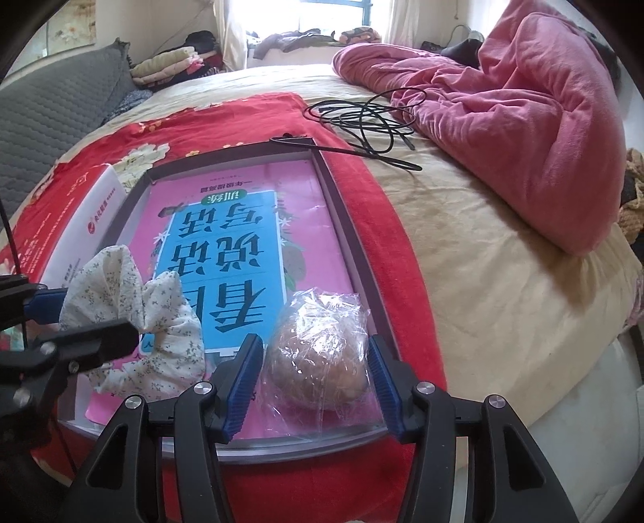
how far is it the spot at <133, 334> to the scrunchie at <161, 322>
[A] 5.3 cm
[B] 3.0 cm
[B] 3.0 cm
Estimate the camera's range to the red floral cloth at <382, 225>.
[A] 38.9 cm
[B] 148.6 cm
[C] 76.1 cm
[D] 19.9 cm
[D] 19.9 cm
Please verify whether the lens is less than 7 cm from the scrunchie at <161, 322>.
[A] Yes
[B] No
[B] No
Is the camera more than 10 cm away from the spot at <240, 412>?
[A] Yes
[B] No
[B] No
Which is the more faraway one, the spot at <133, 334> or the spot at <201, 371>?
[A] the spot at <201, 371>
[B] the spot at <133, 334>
[A] the spot at <201, 371>
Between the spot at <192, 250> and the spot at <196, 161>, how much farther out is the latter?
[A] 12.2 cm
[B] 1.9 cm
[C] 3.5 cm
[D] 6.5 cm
[D] 6.5 cm
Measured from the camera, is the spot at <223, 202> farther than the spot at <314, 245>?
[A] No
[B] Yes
[B] Yes
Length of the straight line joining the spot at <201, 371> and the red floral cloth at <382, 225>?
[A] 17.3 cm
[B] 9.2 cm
[A] 17.3 cm
